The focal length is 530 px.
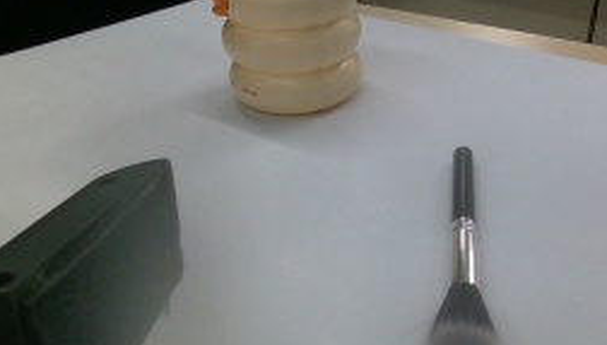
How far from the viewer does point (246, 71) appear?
15.09 inches

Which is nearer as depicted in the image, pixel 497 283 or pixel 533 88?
pixel 497 283

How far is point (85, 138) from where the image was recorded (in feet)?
1.296

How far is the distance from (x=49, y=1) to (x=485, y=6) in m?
1.191

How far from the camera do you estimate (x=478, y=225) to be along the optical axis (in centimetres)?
26.1

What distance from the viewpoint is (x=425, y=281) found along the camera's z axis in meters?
0.235

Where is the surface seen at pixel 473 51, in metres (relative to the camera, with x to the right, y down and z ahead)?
(0.156, -0.110, 0.458)

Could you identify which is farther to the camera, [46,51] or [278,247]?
[46,51]

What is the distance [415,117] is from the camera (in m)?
0.365

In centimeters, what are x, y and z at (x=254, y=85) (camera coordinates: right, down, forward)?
(-3.4, -6.2, 38.0)

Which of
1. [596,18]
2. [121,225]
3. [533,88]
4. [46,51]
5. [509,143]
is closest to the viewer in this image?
[121,225]

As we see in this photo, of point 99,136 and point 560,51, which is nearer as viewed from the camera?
point 99,136

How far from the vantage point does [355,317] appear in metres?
0.225

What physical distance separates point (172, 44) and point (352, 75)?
0.245 meters

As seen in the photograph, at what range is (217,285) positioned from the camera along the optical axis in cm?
25.2

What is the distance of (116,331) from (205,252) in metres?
0.203

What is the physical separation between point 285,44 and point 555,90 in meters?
0.207

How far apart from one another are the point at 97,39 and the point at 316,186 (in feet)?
1.305

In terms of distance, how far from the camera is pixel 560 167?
0.293m

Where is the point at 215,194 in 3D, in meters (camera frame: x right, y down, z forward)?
(-0.049, 0.012, 0.315)

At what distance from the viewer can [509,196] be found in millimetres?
277

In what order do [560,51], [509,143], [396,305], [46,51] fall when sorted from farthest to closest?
[46,51]
[560,51]
[509,143]
[396,305]

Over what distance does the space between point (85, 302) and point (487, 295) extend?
0.630 ft
